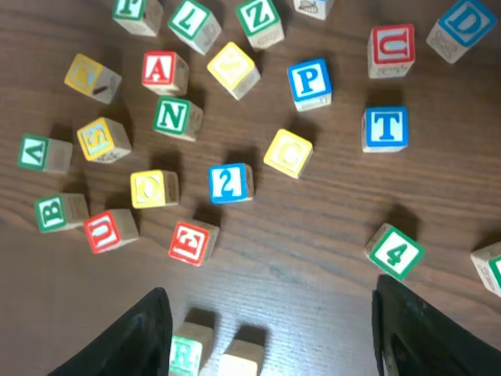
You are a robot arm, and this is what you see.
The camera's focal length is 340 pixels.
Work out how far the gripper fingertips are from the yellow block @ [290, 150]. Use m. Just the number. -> 0.181
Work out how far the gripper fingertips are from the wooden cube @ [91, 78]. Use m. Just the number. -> 0.287
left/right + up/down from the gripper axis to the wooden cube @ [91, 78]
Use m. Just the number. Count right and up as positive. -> [-0.154, 0.034]
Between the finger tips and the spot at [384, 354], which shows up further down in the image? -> the spot at [384, 354]
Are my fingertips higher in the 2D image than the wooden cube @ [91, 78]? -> no
